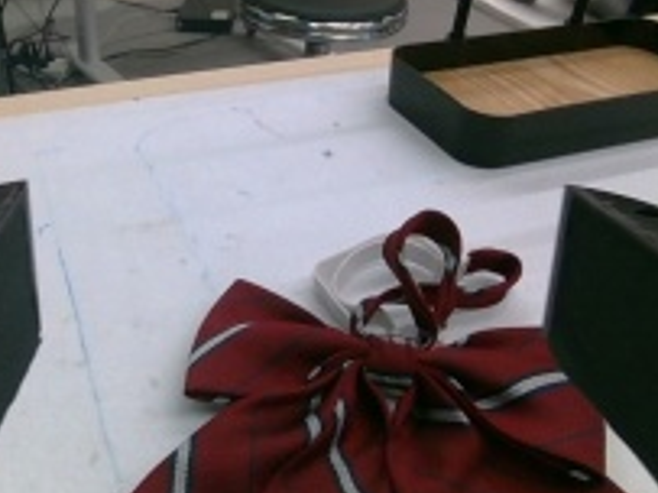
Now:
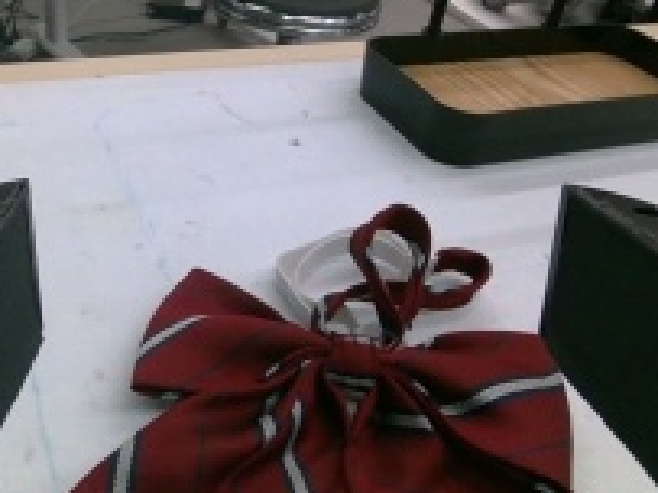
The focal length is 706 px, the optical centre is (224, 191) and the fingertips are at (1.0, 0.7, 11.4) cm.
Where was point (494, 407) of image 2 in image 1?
[526, 399]
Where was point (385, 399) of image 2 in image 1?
[422, 396]
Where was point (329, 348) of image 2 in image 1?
[367, 350]
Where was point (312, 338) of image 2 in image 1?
[351, 341]
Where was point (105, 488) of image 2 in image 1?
[165, 486]
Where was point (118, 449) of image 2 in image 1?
[175, 450]
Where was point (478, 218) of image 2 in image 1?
[508, 219]
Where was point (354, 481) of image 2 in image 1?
[397, 473]
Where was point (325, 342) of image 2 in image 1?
[364, 344]
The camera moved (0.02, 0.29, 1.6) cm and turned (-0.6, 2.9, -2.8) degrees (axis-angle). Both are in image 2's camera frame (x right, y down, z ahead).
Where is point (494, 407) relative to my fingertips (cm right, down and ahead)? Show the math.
Same point in image 1: (526, 399)
Lens distortion: small
With the camera's turn undone = (526, 399) rotated by (0.6, -2.9, 2.8) degrees = (474, 400)
Parallax in x = 474 − 494 = -20 px
Pixels from centre = 474 − 224 = 250 px
Depth = (focal length × move right − pixels from centre × move ahead) / parallax = (706 × 0.02 − 250 × 1.6) / (-20) = (14.12 − 400) / (-20) = -385.88 / (-20) = 19.3 cm
Right of the camera = (x − centre x) × depth / focal length = (494 − 224) × 19.3 / 706 = 7.4 cm
Down from the camera = (y − centre y) × depth / focal length = (407 − 191) × 19.3 / 706 = 5.9 cm
From the fingertips = (right, down, depth) − fingertips = (7.4, 5.9, 19.3) − (1.0, 0.7, 11.4) = (6.4, 5.2, 7.9) cm
Is that point where the fingertips would close? no
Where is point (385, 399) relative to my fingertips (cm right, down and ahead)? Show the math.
Same point in image 1: (422, 396)
Lens distortion: small
With the camera's turn undone = (422, 396) rotated by (0.6, -2.9, 2.8) degrees = (374, 394)
Parallax in x = 374 − 385 = -11 px
Pixels from centre = 374 − 224 = 150 px
Depth = (focal length × move right − pixels from centre × move ahead) / parallax = (706 × 0.02 − 150 × 1.6) / (-11) = (14.12 − 240) / (-11) = -225.88 / (-11) = 20.5 cm
Right of the camera = (x − centre x) × depth / focal length = (385 − 224) × 20.5 / 706 = 4.7 cm
Down from the camera = (y − centre y) × depth / focal length = (399 − 191) × 20.5 / 706 = 6.0 cm
From the fingertips = (right, down, depth) − fingertips = (4.7, 6.0, 20.5) − (1.0, 0.7, 11.4) = (3.7, 5.3, 9.1) cm
Is that point where the fingertips would close? no
